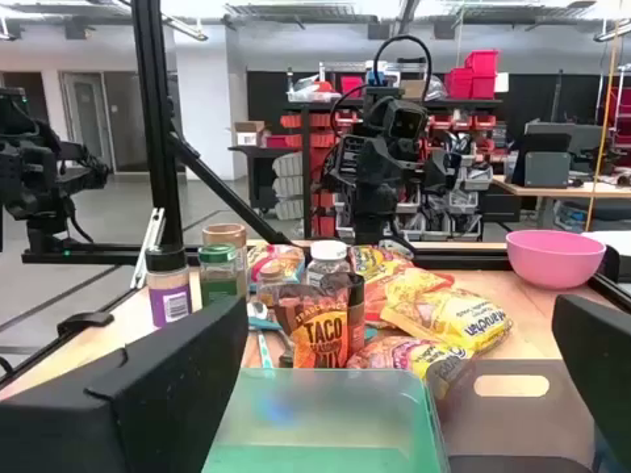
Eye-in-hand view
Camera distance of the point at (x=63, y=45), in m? Approx. 5.300 m.
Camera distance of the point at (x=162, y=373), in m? Approx. 0.073 m.
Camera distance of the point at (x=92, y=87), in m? Approx. 5.428 m.
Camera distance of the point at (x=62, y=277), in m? Approx. 3.171 m.
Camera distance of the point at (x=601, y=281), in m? Approx. 0.617 m.
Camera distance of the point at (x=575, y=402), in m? Approx. 0.284 m.
